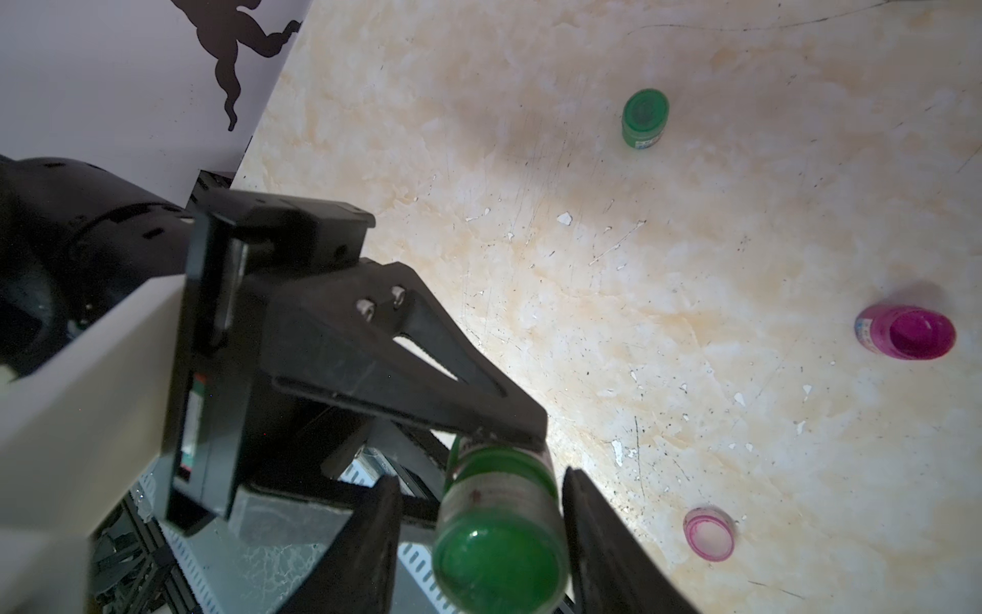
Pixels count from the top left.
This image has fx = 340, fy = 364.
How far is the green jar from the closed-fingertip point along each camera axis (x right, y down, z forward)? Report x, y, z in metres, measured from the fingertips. (0.004, -0.006, -0.019)
